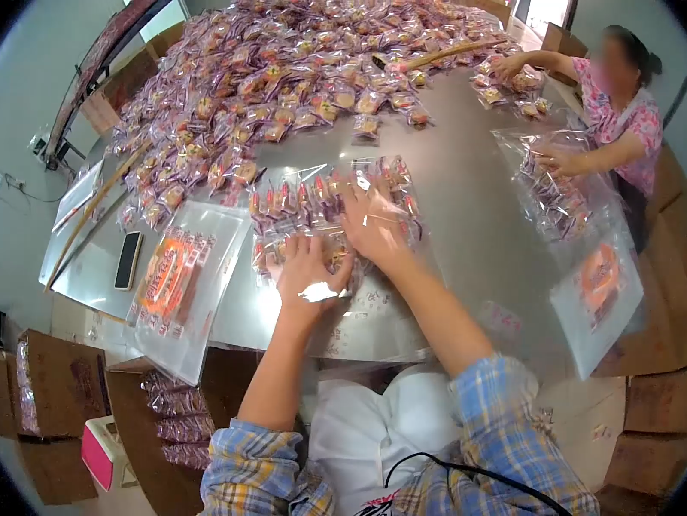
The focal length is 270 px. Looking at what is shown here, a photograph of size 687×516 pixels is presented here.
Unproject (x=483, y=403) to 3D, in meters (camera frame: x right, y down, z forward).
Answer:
(0.153, 0.160, 0.227)

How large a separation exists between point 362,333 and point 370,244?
166 mm

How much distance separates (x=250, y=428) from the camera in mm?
274

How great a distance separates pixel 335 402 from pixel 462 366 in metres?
0.283

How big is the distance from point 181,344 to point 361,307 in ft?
1.280

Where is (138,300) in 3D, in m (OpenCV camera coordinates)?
(-0.511, 0.106, 0.504)

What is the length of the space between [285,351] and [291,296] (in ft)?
0.274

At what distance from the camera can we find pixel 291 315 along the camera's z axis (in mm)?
361

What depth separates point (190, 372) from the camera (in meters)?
0.438

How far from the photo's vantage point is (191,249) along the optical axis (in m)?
0.548

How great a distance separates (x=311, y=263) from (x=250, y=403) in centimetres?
23.4

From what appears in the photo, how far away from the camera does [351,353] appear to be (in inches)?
17.48

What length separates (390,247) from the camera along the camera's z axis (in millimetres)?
382

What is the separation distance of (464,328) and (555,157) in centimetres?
56.0

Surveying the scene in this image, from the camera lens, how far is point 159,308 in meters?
0.497

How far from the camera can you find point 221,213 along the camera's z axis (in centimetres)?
58.1

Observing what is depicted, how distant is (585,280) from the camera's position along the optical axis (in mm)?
424

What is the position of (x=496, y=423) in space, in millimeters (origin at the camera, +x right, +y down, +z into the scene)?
(157, 172, 200)
